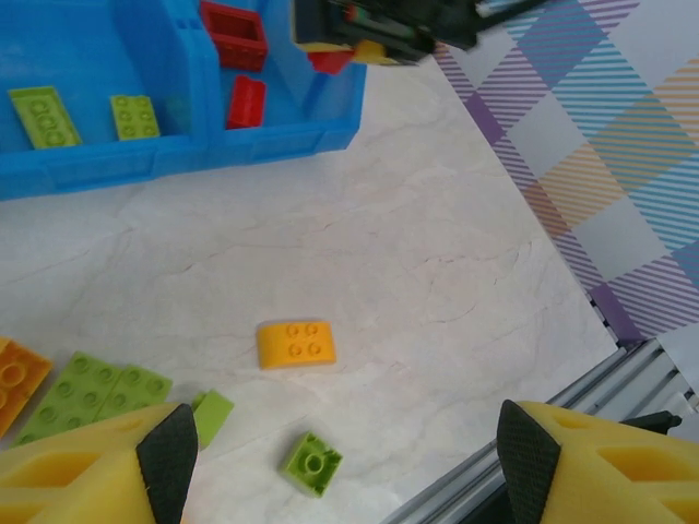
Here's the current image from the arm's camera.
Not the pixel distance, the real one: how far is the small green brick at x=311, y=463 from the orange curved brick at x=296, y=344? 85 millimeters
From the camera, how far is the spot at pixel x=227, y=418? Close to 307 millimeters.
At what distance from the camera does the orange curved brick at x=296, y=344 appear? It's roughly 330 millimeters from the lens.
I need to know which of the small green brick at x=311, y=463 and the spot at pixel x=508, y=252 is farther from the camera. The farther one is the spot at pixel x=508, y=252.
